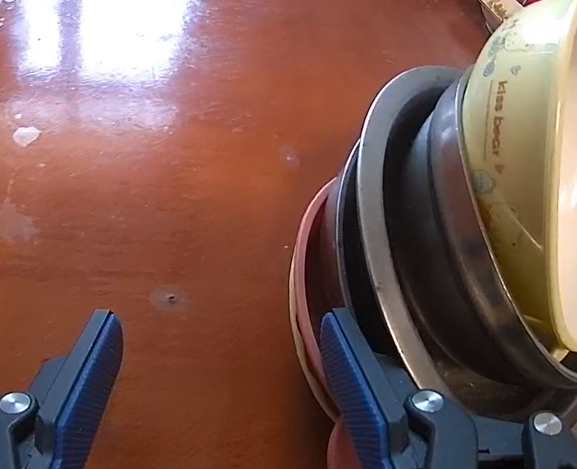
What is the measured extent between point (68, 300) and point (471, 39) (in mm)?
463

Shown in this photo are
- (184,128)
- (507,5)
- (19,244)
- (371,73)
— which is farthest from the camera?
(507,5)

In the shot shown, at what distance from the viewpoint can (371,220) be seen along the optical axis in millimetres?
115

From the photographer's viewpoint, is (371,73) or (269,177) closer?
(269,177)

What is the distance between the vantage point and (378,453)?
0.235ft

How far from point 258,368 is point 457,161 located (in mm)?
101

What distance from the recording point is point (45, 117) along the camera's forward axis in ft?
0.572

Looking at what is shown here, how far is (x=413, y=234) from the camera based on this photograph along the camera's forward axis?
4.87 inches

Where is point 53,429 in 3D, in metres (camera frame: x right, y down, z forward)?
(-0.044, 0.039, 0.069)

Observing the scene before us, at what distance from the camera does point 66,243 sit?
0.151m

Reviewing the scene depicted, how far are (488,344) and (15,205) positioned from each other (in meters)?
0.176

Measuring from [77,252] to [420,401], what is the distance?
132mm

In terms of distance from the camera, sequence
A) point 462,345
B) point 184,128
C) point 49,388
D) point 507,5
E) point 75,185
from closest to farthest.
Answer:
point 49,388 < point 462,345 < point 75,185 < point 184,128 < point 507,5

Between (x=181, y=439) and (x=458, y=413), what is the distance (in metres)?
0.096

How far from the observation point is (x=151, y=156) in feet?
0.609

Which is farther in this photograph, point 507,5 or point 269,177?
point 507,5

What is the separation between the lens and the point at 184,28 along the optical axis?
24.5cm

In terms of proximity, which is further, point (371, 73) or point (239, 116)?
point (371, 73)

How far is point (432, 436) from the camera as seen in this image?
0.230 feet

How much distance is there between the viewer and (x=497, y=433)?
7.4cm

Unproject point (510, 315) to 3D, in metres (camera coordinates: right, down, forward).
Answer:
(0.057, 0.021, 0.099)

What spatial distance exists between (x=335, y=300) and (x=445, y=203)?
42 millimetres

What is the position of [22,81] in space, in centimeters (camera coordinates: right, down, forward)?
(-13.5, -7.8, 17.9)
